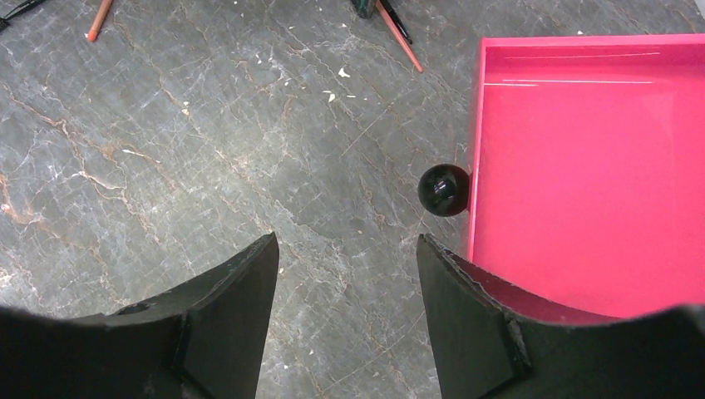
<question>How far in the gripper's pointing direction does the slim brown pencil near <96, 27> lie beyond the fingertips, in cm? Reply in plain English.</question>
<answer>Along the gripper's pointing direction, the slim brown pencil near <96, 27> lies ahead of the fingertips by 23.5 cm.</answer>
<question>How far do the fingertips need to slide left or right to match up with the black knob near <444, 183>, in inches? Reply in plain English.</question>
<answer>The horizontal offset in the image from the tool tip to the black knob near <444, 183> is 2.1 in right.</answer>
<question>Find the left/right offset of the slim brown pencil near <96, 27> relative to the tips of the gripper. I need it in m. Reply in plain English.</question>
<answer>In the left-right direction, the slim brown pencil near <96, 27> is displaced from the claw by 0.222 m left.</answer>
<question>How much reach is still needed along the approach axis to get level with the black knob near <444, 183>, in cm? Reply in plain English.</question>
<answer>The axial distance from the jaws to the black knob near <444, 183> is 5.2 cm.</answer>
